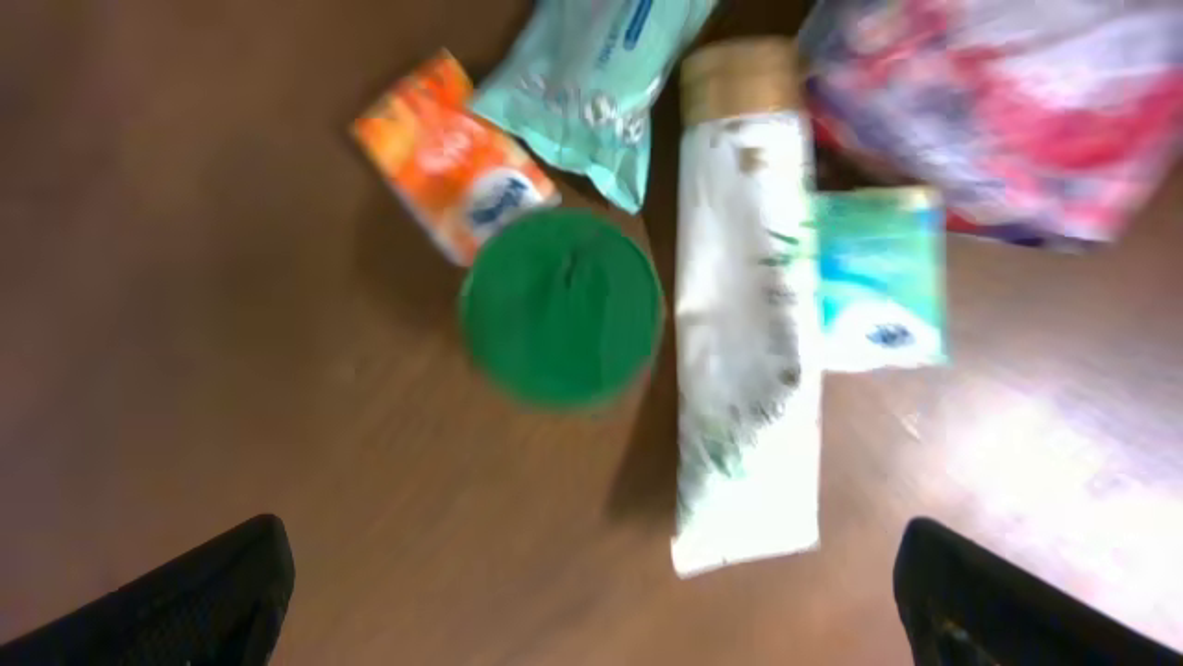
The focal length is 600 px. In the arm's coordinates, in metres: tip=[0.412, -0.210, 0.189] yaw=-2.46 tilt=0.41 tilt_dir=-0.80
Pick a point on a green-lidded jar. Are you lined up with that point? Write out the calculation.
Green-lidded jar: pixel (559, 306)
Going straight down, the gripper lands at: (604, 394)
Gap right in the picture ~ -0.013 m
Gap up in the picture ~ 0.041 m
Picture right, in the arm's axes = (cos(yaw), sin(yaw)) = (cos(-2.46), sin(-2.46)) = (-0.777, -0.630)
Picture up, in the arm's axes = (-sin(yaw), cos(yaw)) = (0.630, -0.777)
Move = gap right * picture right + gap up * picture up = -0.013 * (-0.777, -0.630) + 0.041 * (0.630, -0.777) = (0.036, -0.024) m
Goal = tip + move = (0.412, -0.210) + (0.036, -0.024) = (0.448, -0.234) m
Length of the move = sqrt(0.036**2 + (-0.024)**2) = 0.043 m
Lined up (within 0.02 m)? 0.043 >= 0.02, so no
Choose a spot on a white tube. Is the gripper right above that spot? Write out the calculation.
White tube: pixel (743, 315)
Going straight down, the gripper lands at: (604, 394)
Gap right in the picture ~ 0.061 m
Gap up in the picture ~ 0.038 m
Picture right, in the arm's axes = (cos(yaw), sin(yaw)) = (cos(-2.46), sin(-2.46)) = (-0.777, -0.630)
Picture up, in the arm's axes = (-sin(yaw), cos(yaw)) = (0.630, -0.777)
Move = gap right * picture right + gap up * picture up = 0.061 * (-0.777, -0.630) + 0.038 * (0.630, -0.777) = (-0.023, -0.068) m
Goal = tip + move = (0.412, -0.210) + (-0.023, -0.068) = (0.389, -0.278) m
Length of the move = sqrt((-0.023)**2 + (-0.068)**2) = 0.072 m
Lined up (within 0.02 m)? 0.072 >= 0.02, so no
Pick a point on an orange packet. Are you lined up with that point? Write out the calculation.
Orange packet: pixel (448, 176)
Going straight down, the gripper lands at: (604, 394)
Gap right in the picture ~ -0.068 m
Gap up in the picture ~ 0.099 m
Picture right, in the arm's axes = (cos(yaw), sin(yaw)) = (cos(-2.46), sin(-2.46)) = (-0.777, -0.630)
Picture up, in the arm's axes = (-sin(yaw), cos(yaw)) = (0.630, -0.777)
Move = gap right * picture right + gap up * picture up = -0.068 * (-0.777, -0.630) + 0.099 * (0.630, -0.777) = (0.115, -0.034) m
Goal = tip + move = (0.412, -0.210) + (0.115, -0.034) = (0.527, -0.244) m
Length of the move = sqrt(0.115**2 + (-0.034)**2) = 0.120 m
Lined up (within 0.02 m)? 0.120 >= 0.02, so no
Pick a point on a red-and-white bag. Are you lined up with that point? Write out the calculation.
Red-and-white bag: pixel (999, 100)
Going straight down, the gripper lands at: (604, 394)
Gap right in the picture ~ 0.150 m
Gap up in the picture ~ 0.119 m
Picture right, in the arm's axes = (cos(yaw), sin(yaw)) = (cos(-2.46), sin(-2.46)) = (-0.777, -0.630)
Picture up, in the arm's axes = (-sin(yaw), cos(yaw)) = (0.630, -0.777)
Move = gap right * picture right + gap up * picture up = 0.150 * (-0.777, -0.630) + 0.119 * (0.630, -0.777) = (-0.042, -0.187) m
Goal = tip + move = (0.412, -0.210) + (-0.042, -0.187) = (0.370, -0.397) m
Length of the move = sqrt((-0.042)**2 + (-0.187)**2) = 0.192 m
Lined up (within 0.02 m)? 0.192 >= 0.02, so no
